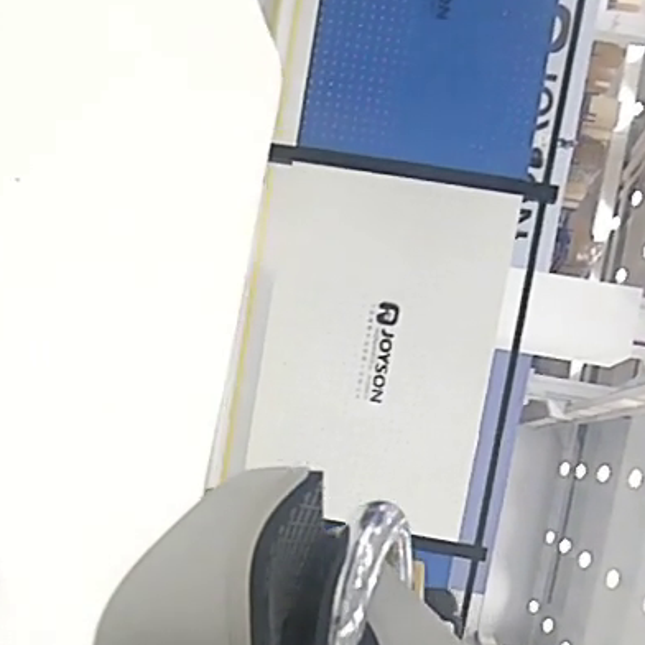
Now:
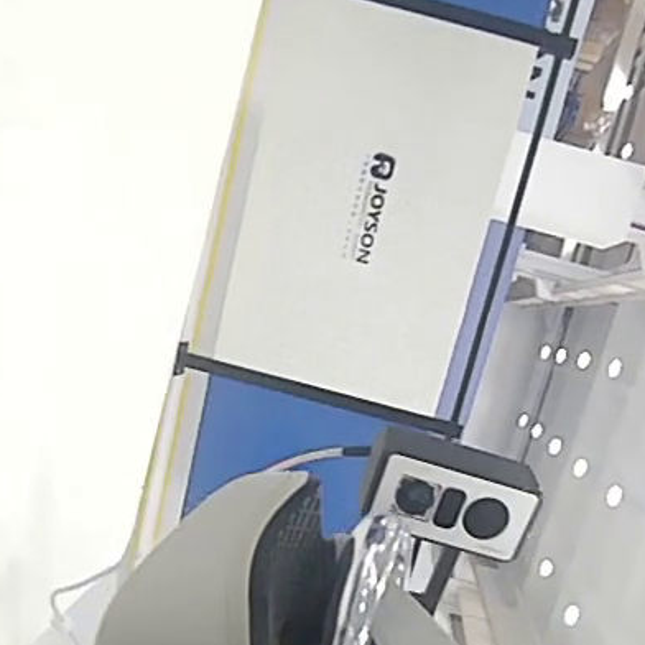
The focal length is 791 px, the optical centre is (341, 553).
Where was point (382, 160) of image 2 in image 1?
[387, 308]
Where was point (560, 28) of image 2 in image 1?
[541, 176]
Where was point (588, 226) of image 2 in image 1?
[591, 347]
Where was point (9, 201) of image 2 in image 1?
[27, 405]
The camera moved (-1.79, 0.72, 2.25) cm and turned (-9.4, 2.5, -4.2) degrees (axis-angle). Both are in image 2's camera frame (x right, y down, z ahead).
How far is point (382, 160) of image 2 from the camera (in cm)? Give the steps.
Match in image 1: (387, 308)
Lens distortion: small
With the camera's turn undone = (387, 308) rotated by (9.4, -2.5, 4.2) degrees = (378, 161)
Parallax in x = 378 - 382 = -4 px, too small to triangulate
Depth ≈ 282.2 cm
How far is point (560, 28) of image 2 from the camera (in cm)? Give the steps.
Match in image 1: (541, 176)
Lens distortion: too large to triangulate
Depth ≈ 262.3 cm
